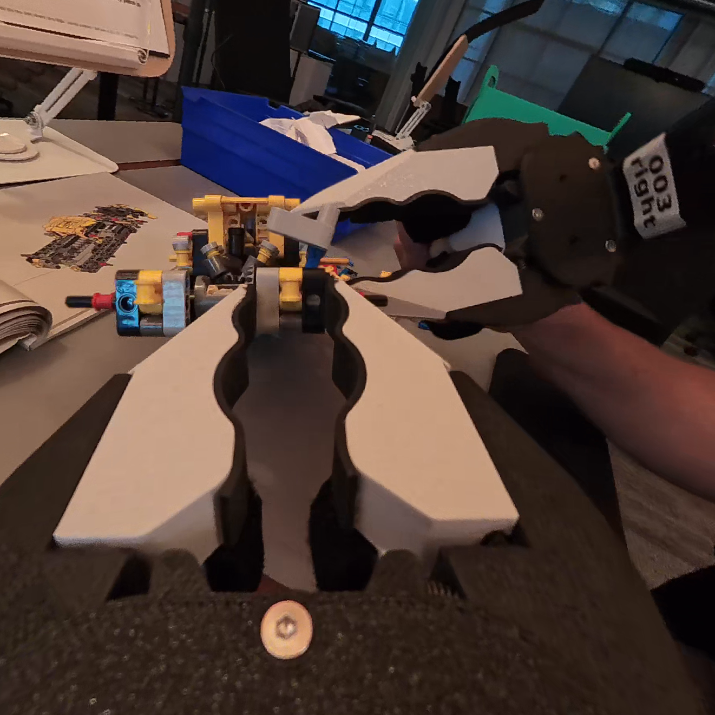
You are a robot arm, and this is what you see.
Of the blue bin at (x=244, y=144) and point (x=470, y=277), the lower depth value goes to point (x=470, y=277).
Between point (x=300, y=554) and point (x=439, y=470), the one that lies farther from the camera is point (x=300, y=554).
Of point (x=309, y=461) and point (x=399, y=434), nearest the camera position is point (x=399, y=434).
